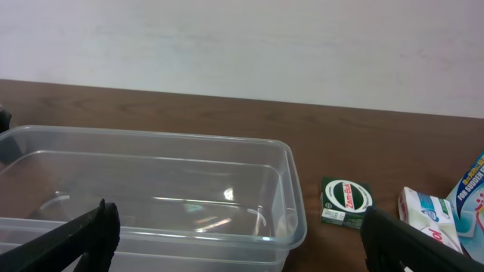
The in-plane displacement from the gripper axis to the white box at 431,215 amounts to 0.21 m to the right and 0.12 m down.
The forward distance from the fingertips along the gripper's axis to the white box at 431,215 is 0.14 m.
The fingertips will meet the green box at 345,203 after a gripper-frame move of 0.13 m to the right, 0.13 m down and 0.16 m forward.
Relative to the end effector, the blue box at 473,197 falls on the right.
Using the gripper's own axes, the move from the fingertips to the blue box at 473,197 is 0.26 m to the right, 0.11 m down and 0.15 m forward.
